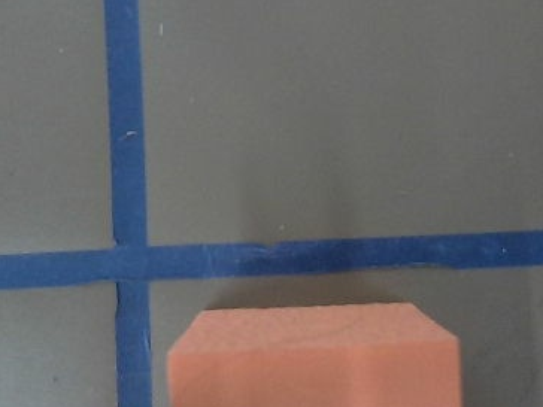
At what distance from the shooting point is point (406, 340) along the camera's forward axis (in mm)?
139

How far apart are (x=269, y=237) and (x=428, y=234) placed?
0.04 m

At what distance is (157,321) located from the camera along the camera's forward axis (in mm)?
196

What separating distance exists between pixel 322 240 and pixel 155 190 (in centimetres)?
5.0

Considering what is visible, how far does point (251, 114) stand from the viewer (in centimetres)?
19.6

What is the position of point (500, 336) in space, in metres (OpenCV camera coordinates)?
(0.063, 0.037, 0.193)

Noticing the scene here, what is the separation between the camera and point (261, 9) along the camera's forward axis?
197mm

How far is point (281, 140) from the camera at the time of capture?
19.6 centimetres

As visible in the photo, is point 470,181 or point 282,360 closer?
point 282,360

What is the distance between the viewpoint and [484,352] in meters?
0.19

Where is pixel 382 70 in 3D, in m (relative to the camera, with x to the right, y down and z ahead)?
(0.031, -0.038, 0.195)

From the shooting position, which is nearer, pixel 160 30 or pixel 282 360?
pixel 282 360

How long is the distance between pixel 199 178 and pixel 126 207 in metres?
0.02

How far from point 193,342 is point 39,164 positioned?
3.17 inches

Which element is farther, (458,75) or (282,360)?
(458,75)

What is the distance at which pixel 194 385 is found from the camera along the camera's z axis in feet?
0.45

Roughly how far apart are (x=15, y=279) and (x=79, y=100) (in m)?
0.06

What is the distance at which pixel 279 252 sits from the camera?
0.20 m

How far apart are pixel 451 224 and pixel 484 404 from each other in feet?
0.17

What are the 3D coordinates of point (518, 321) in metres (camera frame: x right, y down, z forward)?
(0.068, 0.033, 0.193)

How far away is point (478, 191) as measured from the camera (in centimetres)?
19.4
